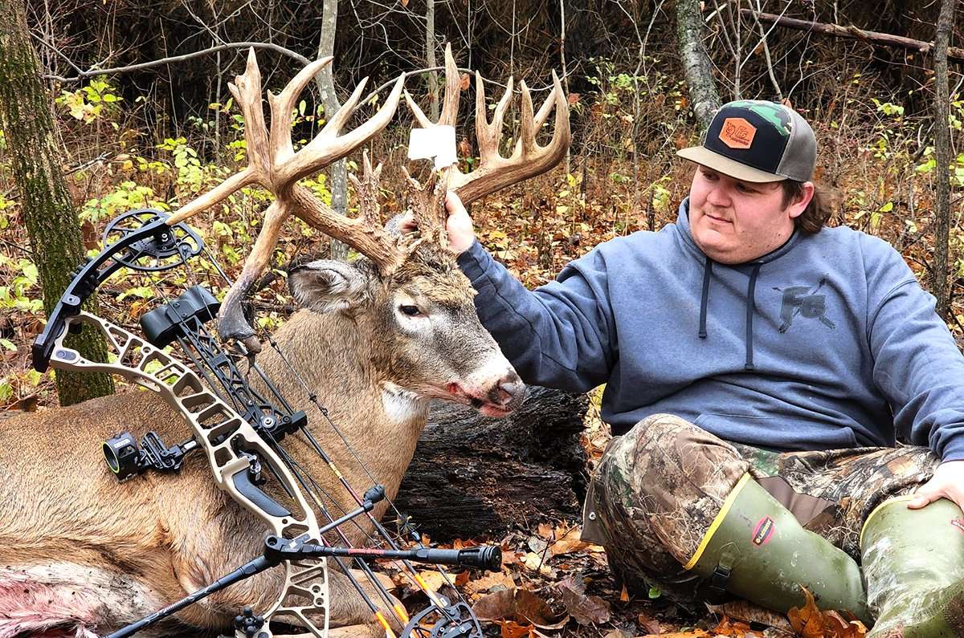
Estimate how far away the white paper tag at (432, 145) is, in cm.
383.6
